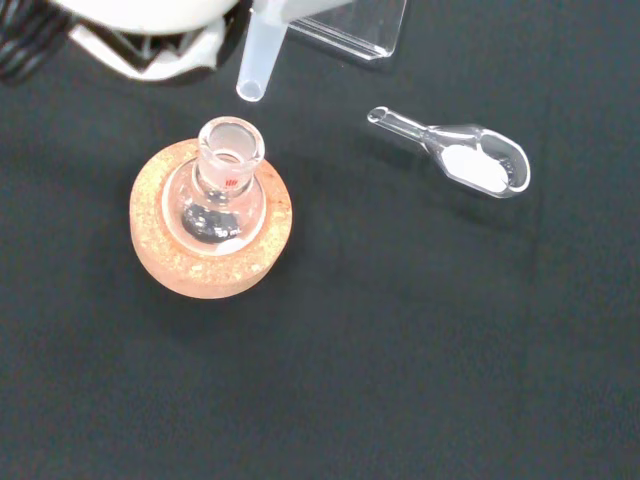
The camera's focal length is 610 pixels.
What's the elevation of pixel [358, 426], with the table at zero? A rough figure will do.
About 0cm
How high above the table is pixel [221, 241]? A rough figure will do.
About 3cm
